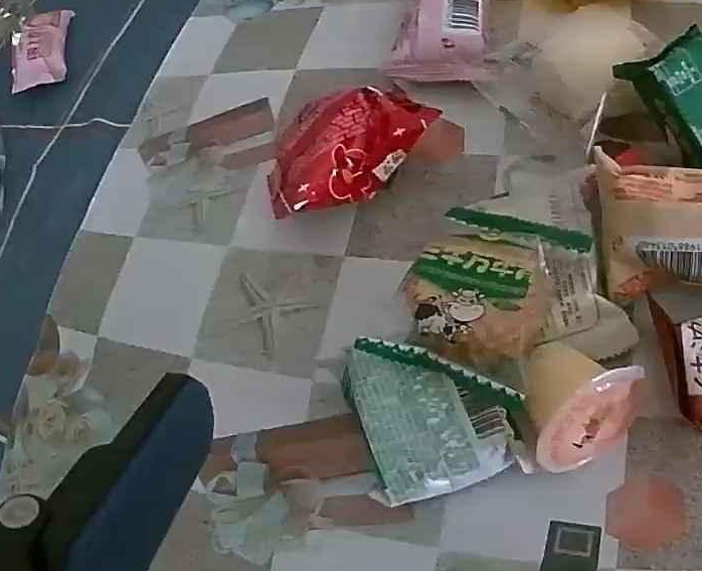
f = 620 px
depth of the spot at x=367, y=218 relative to the spot at x=624, y=375, how much more
Answer:
About 10 centimetres further away.
depth of the spot at x=542, y=112 relative to the spot at x=660, y=220, how much more
Answer:
About 6 centimetres further away.
depth of the spot at x=138, y=21 relative to the spot at x=191, y=292, how much more
Answer:
About 14 centimetres further away.
Give me the depth of the spot at x=643, y=121.
Answer:
It's about 27 centimetres away.
